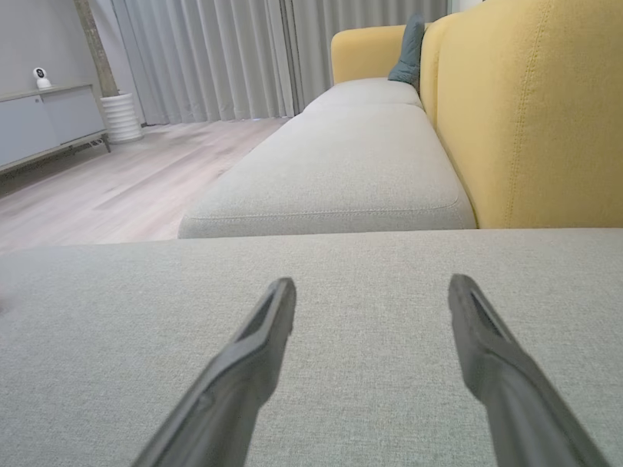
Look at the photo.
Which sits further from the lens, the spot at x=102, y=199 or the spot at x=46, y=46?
the spot at x=46, y=46
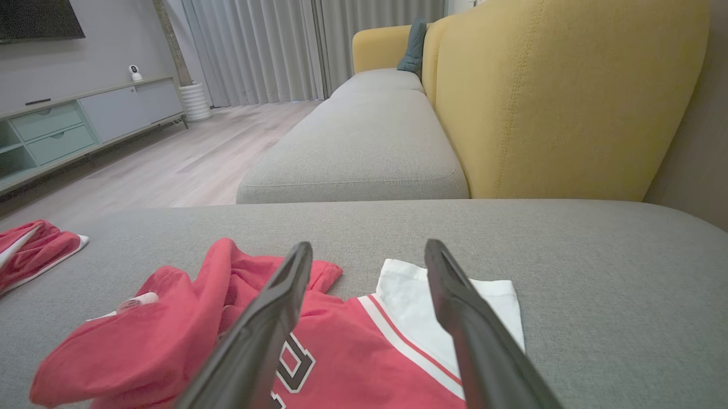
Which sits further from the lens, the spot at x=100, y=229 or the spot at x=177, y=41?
the spot at x=177, y=41
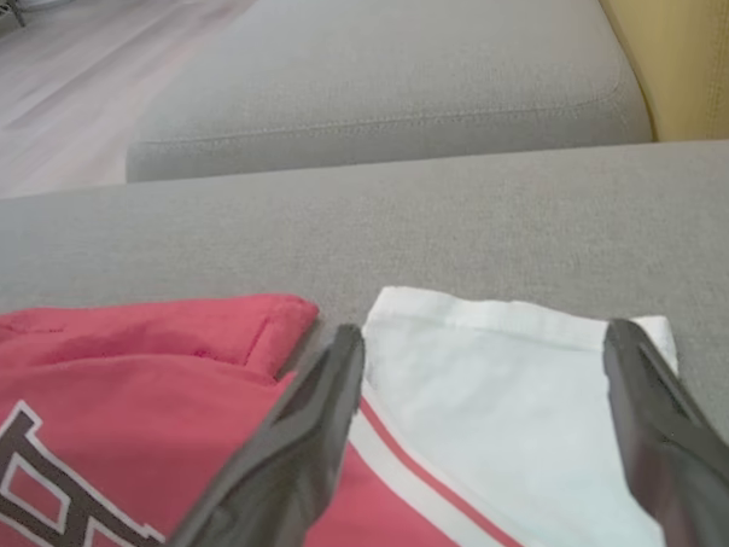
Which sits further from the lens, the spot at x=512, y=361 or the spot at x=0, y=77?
the spot at x=0, y=77
